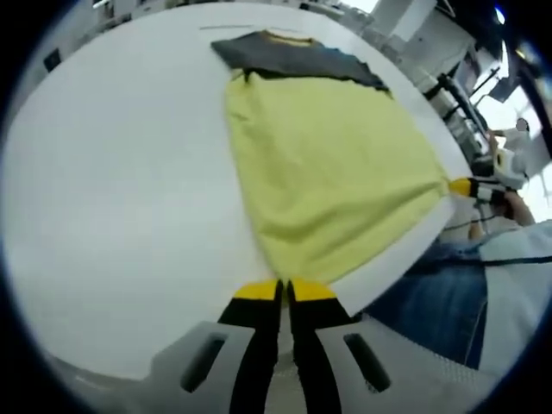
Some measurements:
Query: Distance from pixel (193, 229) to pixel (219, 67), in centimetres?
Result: ~21.9cm
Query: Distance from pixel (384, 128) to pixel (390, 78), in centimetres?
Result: ~33.6cm
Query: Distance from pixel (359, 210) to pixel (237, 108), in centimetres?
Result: ~15.5cm
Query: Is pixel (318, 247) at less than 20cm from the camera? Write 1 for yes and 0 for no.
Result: 1
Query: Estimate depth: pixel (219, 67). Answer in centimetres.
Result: ~19.1cm
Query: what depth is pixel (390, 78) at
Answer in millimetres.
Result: ~376mm
